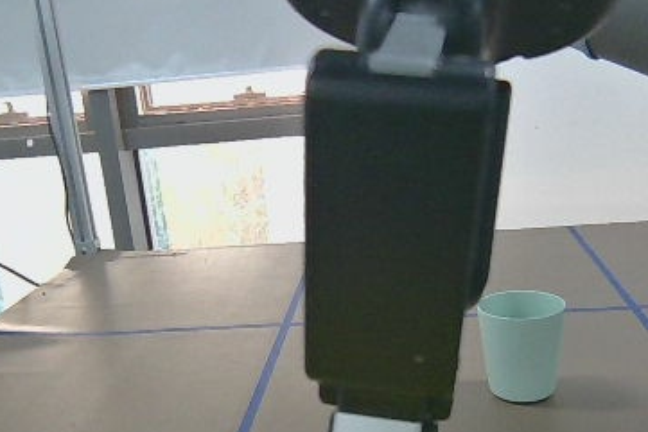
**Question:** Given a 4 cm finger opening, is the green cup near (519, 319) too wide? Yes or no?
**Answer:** Yes.

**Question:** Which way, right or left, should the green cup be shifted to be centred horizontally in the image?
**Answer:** left

